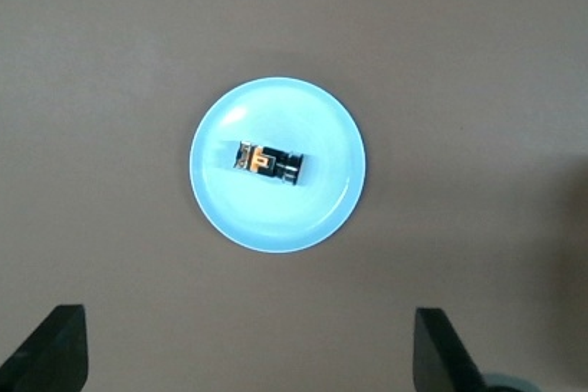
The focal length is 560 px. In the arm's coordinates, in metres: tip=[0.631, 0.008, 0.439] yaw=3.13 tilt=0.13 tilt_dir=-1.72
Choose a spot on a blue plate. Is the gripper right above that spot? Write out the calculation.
Blue plate: at (272, 216)
Where the gripper would land: (269, 200)
Offset right in the picture ≈ 0.003 m
Offset up in the picture ≈ -0.017 m
Picture right, in the arm's axes = (cos(yaw), sin(yaw)) = (cos(3.13), sin(3.13)) = (-1.000, 0.012)
Picture up, in the arm's axes = (-sin(yaw), cos(yaw)) = (-0.012, -1.000)
Move = offset right × picture right + offset up × picture up = 0.003 × (-1.000, 0.012) + (-0.017) × (-0.012, -1.000) = (-0.003, 0.017) m
Goal = tip + move = (0.631, 0.008) + (-0.003, 0.017) = (0.628, 0.025) m
Length of the move = √((-0.003)² + 0.017²) = 0.017 m
Lined up (within 0.02 m)? 0.017 < 0.02, so yes
